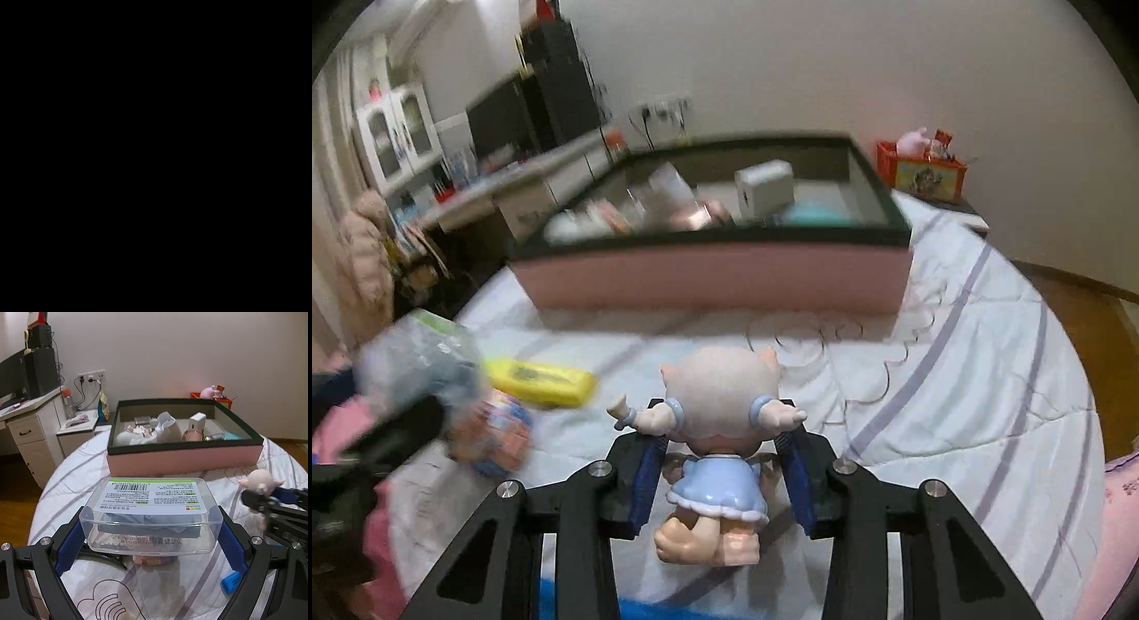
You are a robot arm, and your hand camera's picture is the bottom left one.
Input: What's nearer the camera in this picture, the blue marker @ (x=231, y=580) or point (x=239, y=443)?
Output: The blue marker @ (x=231, y=580).
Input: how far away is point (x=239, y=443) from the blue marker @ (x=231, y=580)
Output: ~20.9 centimeters.
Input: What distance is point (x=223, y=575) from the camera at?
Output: ~12.9 centimeters.
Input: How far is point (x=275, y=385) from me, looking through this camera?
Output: ~126.5 centimeters.
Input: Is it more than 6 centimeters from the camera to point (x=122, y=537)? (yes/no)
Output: Yes.
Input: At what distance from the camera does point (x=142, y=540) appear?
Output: ~8.6 centimeters.
